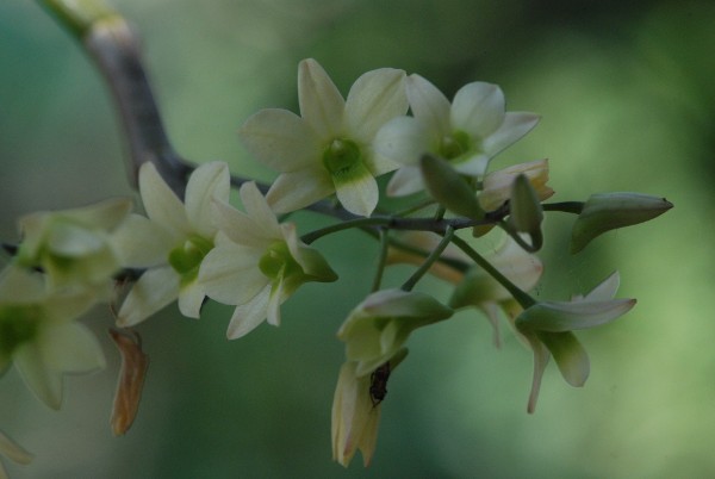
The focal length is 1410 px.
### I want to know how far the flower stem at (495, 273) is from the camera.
18.1 cm

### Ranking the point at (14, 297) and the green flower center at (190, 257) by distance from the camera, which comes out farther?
the green flower center at (190, 257)

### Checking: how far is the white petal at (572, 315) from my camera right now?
17.7 cm

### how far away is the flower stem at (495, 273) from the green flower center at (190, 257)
4.0 cm

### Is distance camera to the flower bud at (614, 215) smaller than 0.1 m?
no

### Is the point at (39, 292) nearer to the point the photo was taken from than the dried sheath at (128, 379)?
yes

